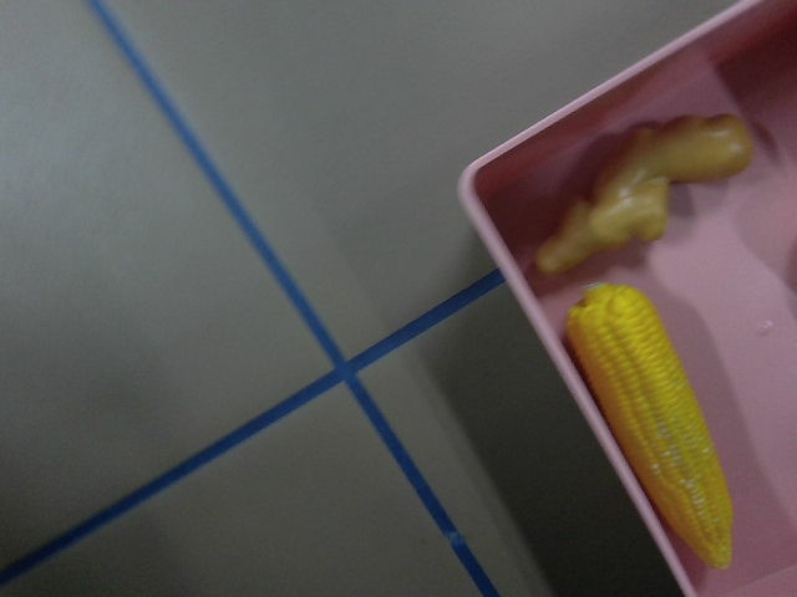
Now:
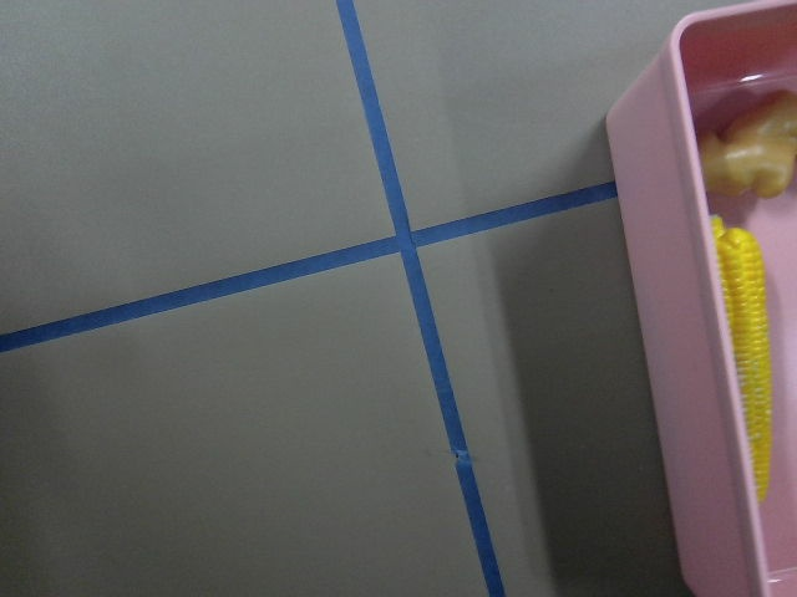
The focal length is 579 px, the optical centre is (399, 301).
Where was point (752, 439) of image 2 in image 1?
[695, 480]
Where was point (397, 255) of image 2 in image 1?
[343, 384]
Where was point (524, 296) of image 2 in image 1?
[463, 387]
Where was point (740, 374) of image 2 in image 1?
[662, 427]
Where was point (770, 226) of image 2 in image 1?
[675, 257]
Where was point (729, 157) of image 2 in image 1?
[595, 222]
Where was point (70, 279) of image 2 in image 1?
[99, 478]
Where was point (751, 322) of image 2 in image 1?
[658, 379]
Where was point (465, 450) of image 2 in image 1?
[455, 532]
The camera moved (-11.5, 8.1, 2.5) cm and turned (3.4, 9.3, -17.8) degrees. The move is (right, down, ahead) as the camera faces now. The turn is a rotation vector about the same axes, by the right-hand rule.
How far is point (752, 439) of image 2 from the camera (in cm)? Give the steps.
Match in image 1: (695, 480)
Lens distortion: small
With the camera's turn undone = (695, 480) rotated by (-3.4, -9.3, 17.8) degrees = (522, 572)
Disparity in x = 522 − 752 = -230 px
Pixels from centre = 522 − 399 = 123 px
Depth = (focal length × move right − pixels from centre × move ahead) / disparity = (579 × (-11.5) − 123 × 2.5) / (-230) = (-6658.5 − 307.5) / (-230) = -6966 / (-230) = 30.3 cm
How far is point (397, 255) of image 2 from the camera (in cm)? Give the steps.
Match in image 1: (343, 384)
Lens distortion: small
With the camera's turn undone = (343, 384) rotated by (-3.4, -9.3, 17.8) degrees = (217, 385)
Disparity in x = 217 − 397 = -180 px
Pixels from centre = 217 − 399 = -182 px
Depth = (focal length × move right − pixels from centre × move ahead) / disparity = (579 × (-11.5) − (-182) × 2.5) / (-180) = (-6658.5 − (-455)) / (-180) = -6203.5 / (-180) = 34.5 cm
